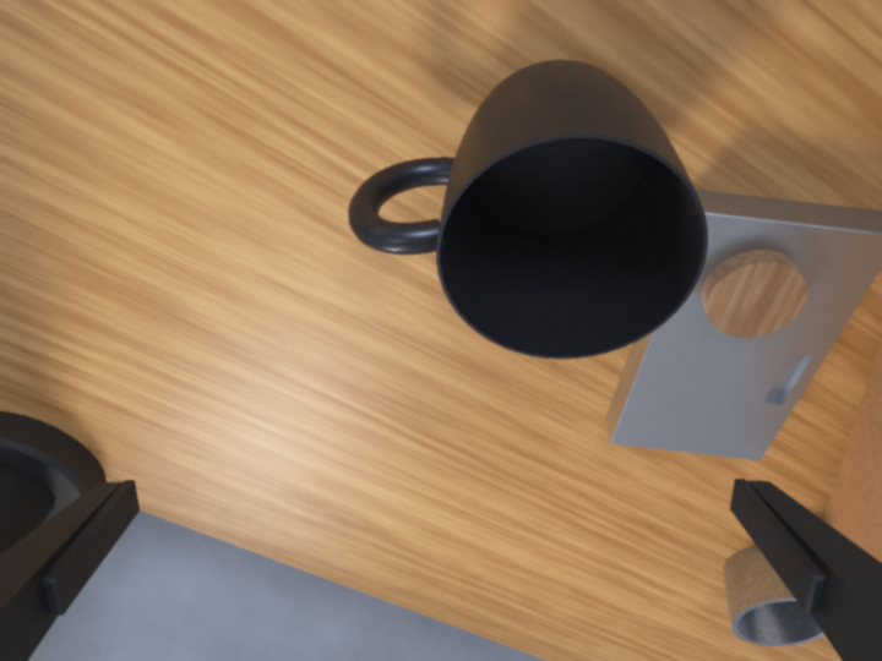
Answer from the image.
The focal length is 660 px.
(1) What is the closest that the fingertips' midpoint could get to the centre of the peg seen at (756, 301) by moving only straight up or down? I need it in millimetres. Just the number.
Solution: 125
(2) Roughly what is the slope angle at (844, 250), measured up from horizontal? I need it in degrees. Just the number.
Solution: 0
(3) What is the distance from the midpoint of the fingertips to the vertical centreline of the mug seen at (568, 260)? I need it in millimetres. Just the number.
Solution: 32
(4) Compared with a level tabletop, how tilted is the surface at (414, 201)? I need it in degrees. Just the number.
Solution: 0
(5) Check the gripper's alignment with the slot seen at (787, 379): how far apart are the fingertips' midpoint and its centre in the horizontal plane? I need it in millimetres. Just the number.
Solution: 175
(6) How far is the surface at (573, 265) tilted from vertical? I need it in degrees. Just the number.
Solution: 6
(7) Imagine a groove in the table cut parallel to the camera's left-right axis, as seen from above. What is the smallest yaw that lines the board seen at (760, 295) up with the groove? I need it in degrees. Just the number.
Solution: 85
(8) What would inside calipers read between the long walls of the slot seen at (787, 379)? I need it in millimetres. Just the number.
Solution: 9
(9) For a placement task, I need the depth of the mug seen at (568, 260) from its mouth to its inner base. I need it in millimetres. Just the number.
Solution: 67
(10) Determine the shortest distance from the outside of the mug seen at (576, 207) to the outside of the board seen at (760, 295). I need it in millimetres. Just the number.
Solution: 20
